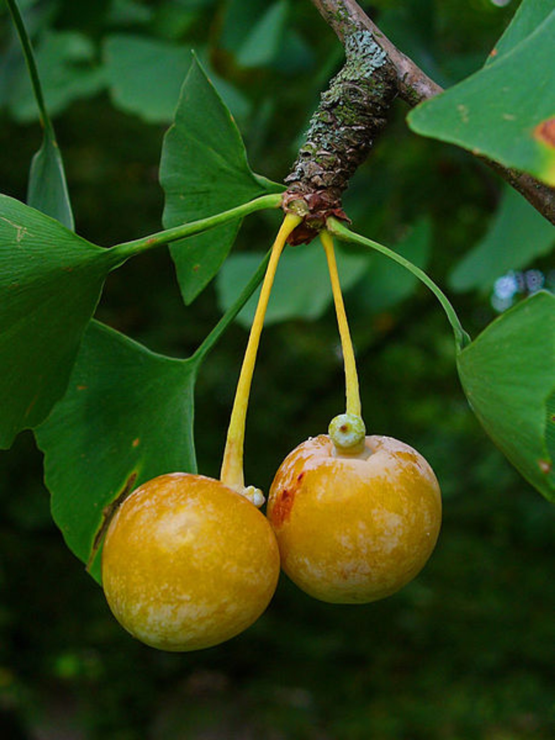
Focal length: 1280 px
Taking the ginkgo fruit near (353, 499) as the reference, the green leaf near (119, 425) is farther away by 3.3 cm.
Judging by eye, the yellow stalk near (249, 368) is 17.2 cm from the camera.
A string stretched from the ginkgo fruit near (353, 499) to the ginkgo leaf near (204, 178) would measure 6.9 cm.
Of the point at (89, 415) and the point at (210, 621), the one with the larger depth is the point at (89, 415).
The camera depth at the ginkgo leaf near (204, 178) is 20.7 cm.
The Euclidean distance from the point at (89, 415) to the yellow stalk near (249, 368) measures 3.5 cm.
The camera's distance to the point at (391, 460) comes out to 16.6 cm.
